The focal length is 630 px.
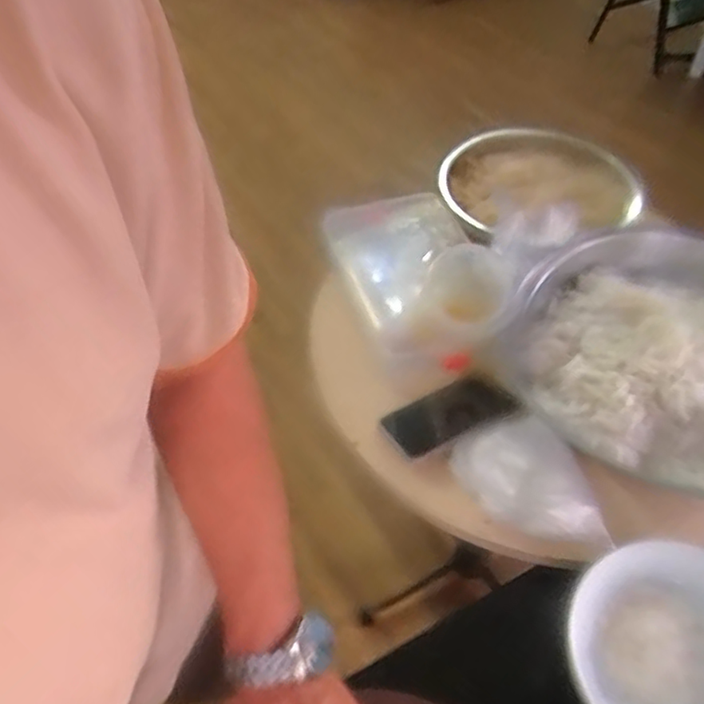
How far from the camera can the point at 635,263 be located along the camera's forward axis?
75.7cm

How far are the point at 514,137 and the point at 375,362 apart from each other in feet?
1.467

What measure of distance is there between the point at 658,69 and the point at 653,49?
65mm

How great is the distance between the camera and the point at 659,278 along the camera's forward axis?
718mm

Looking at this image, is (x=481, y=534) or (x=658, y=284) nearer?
(x=481, y=534)

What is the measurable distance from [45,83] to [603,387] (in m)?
0.531

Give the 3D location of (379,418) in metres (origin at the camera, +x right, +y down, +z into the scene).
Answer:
(0.030, 0.072, 0.673)

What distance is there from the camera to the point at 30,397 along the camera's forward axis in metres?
0.224

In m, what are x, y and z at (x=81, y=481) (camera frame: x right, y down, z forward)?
(-0.114, 0.055, 0.263)

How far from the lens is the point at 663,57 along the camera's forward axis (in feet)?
6.401

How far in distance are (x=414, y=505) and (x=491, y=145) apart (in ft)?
1.888

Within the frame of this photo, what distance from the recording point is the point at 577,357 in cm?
63.1

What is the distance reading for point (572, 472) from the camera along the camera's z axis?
1.799 ft

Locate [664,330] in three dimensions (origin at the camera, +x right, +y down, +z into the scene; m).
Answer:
(0.321, -0.022, 0.643)

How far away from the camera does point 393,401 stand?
0.653 metres

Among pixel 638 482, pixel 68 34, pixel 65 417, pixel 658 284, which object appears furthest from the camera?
pixel 658 284

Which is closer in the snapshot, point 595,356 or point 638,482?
point 638,482

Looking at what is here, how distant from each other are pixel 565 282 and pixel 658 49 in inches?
65.73

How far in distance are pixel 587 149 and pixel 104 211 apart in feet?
2.440

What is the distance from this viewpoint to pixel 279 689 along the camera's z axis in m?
0.413

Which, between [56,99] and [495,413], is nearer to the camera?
[56,99]

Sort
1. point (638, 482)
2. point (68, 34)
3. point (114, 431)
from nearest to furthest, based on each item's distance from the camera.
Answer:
point (68, 34) → point (114, 431) → point (638, 482)

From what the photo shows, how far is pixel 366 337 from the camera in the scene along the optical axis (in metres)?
0.695
